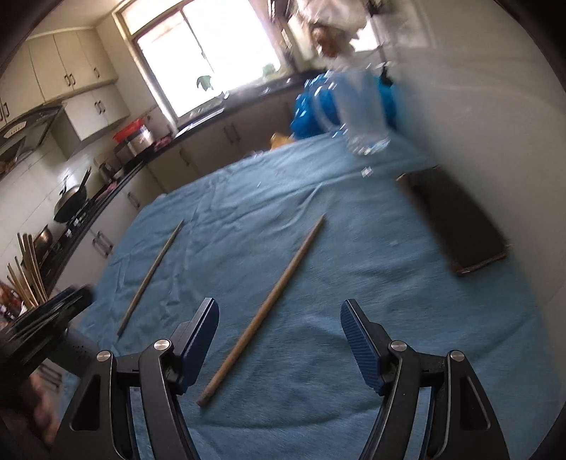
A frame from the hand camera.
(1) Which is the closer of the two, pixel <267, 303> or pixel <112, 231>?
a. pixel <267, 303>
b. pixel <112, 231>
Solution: a
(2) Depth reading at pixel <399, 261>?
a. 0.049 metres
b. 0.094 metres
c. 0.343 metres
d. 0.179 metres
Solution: d
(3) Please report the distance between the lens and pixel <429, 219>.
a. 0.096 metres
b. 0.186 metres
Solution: b
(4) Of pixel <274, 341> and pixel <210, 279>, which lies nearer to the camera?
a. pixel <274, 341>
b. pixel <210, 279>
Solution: a
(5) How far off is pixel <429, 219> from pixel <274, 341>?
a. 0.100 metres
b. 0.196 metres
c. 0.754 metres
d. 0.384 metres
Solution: b
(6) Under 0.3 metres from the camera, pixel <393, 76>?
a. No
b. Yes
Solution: a
